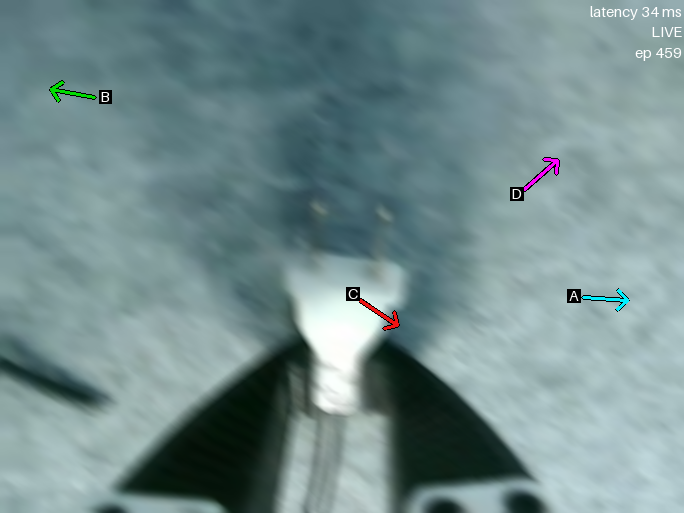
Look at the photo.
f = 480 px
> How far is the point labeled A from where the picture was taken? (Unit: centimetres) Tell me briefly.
10.6cm or so.
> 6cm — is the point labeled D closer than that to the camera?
No
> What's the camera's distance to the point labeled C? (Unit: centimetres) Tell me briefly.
11.3cm or so.
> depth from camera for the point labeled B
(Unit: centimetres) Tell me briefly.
It's about 9.4cm away.
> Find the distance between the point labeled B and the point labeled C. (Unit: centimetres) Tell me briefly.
~8.7cm
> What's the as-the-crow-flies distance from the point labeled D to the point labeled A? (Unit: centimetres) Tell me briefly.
Somewhere around 3.7cm.
